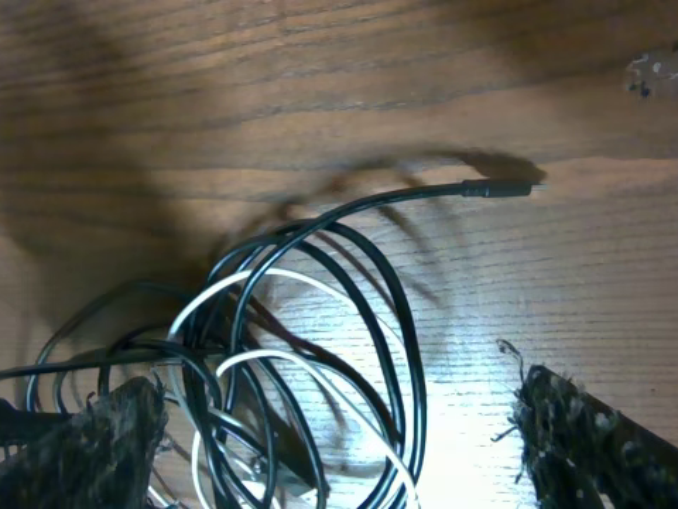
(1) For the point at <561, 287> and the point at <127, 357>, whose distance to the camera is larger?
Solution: the point at <127, 357>
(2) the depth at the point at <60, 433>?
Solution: Looks like 7.2 centimetres.
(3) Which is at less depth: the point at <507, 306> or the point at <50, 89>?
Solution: The point at <507, 306>, by the look of it.
